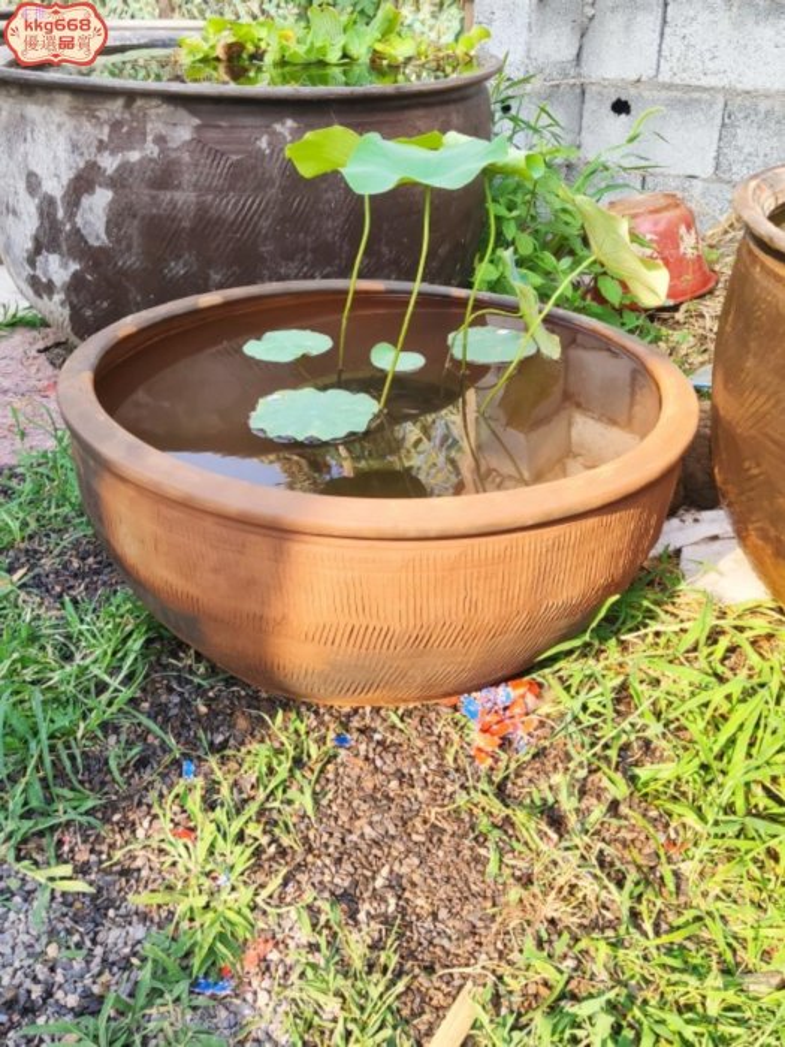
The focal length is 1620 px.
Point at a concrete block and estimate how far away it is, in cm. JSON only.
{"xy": [664, 129], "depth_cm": 414.7}
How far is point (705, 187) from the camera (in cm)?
419.0
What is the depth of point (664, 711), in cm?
236.7
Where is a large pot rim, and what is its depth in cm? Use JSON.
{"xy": [368, 509], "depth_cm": 203.5}
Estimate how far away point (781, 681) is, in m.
2.378
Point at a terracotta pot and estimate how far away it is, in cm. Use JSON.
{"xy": [370, 551], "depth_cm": 203.9}
